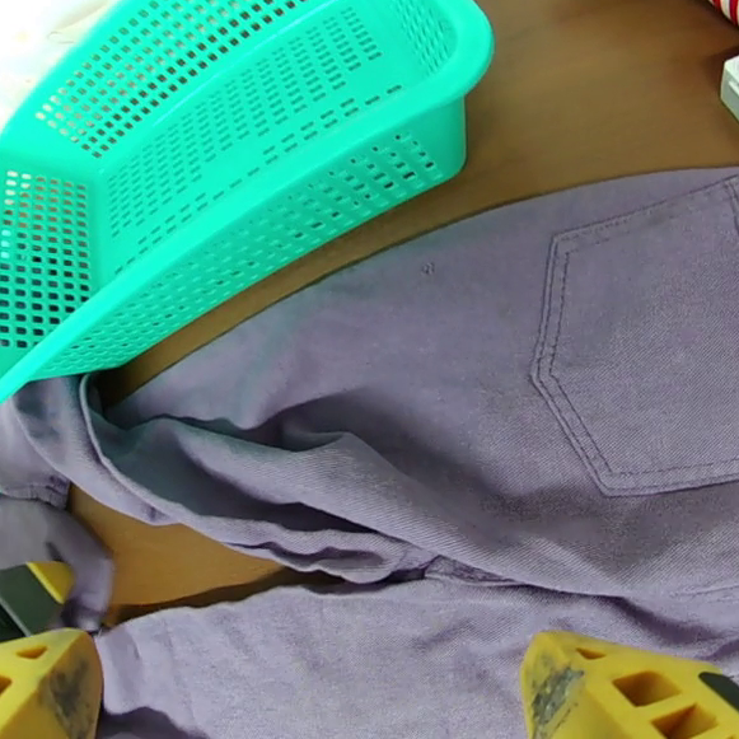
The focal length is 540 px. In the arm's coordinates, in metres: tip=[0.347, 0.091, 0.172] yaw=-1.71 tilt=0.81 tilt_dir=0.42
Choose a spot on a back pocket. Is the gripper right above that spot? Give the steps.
Back pocket: pixel (679, 347)
Going straight down, the gripper lands at: (495, 560)
Error right in the image: about 0.090 m
Error up in the image: about 0.086 m
Image right, in the arm's axes = (cos(yaw), sin(yaw)) = (cos(-1.71), sin(-1.71)) = (-0.139, -0.990)
Image up, in the arm's axes = (-sin(yaw), cos(yaw)) = (0.990, -0.139)
Move = error right * image right + error up * image up = 0.090 * (-0.139, -0.990) + 0.086 * (0.990, -0.139) = (0.073, -0.101) m
New position = tip + move = (0.347, 0.091) + (0.073, -0.101) = (0.420, -0.010) m
Length of the move = sqrt(0.073^2 + (-0.101)^2) = 0.125 m
Lined up (within 0.02 m)? 0.125 >= 0.02, so no
